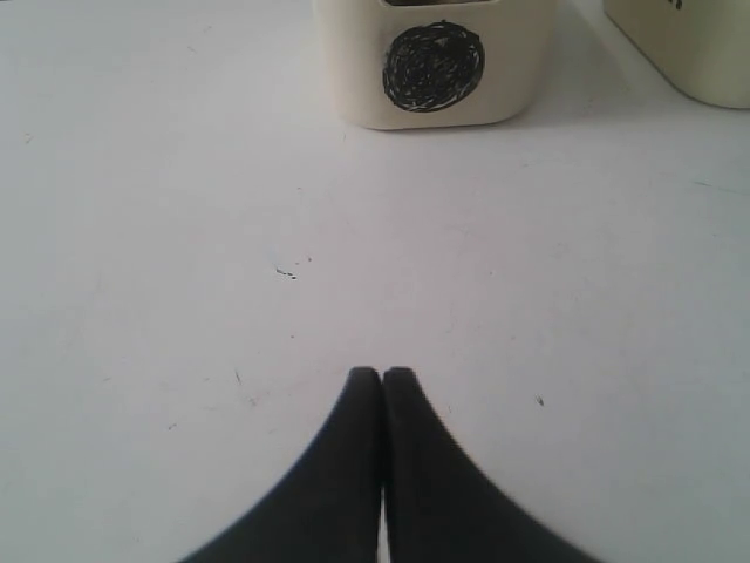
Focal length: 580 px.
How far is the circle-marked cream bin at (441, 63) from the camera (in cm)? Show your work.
True span ≈ 15.0 cm
Opposite edges: (327, 64), (541, 64)
Apparent span = 541 - 327 = 214 px
Depth = focal length * true span / apparent span = 580 * 15.0 / 214 = 40.7 cm
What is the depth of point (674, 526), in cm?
21.6
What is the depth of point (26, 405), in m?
0.266
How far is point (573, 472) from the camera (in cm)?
23.3
